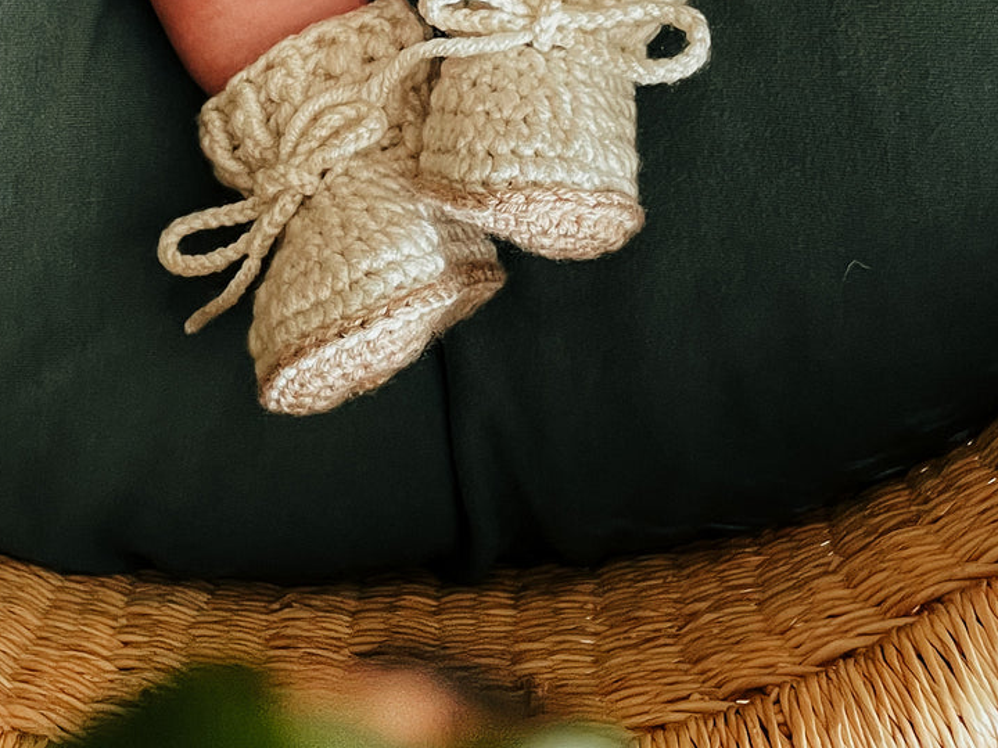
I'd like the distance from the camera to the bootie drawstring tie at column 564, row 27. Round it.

Approximately 50 cm.

